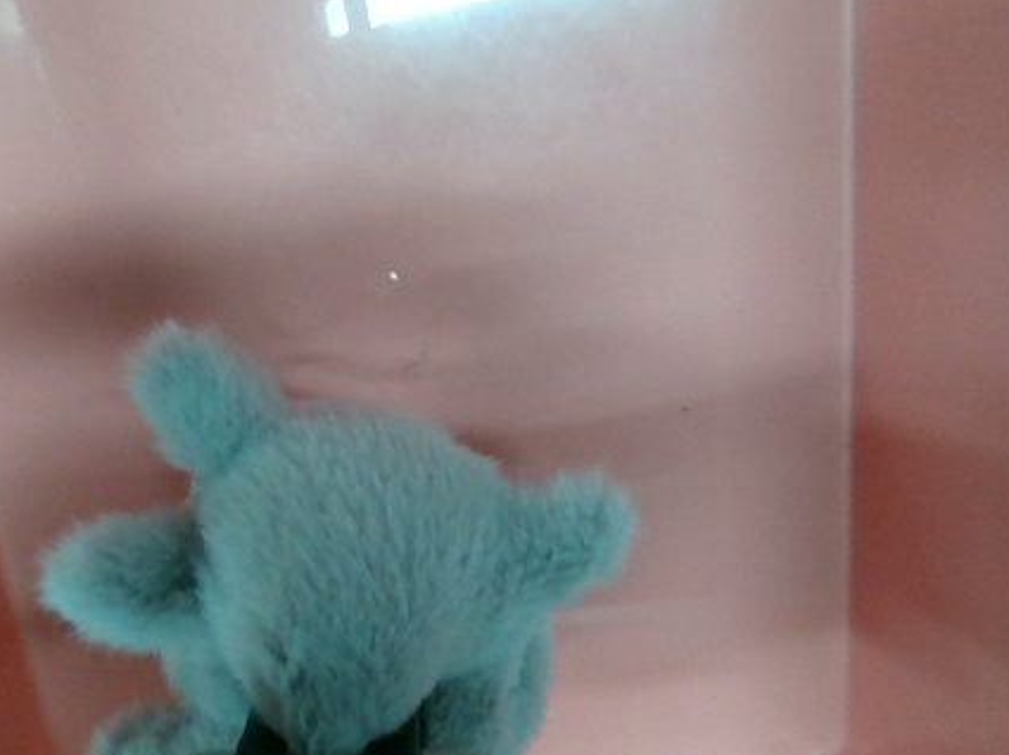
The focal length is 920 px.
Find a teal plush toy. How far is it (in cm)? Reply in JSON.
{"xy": [350, 575], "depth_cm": 13.6}
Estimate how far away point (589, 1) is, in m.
0.20
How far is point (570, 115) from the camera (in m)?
0.20
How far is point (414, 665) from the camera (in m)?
0.13
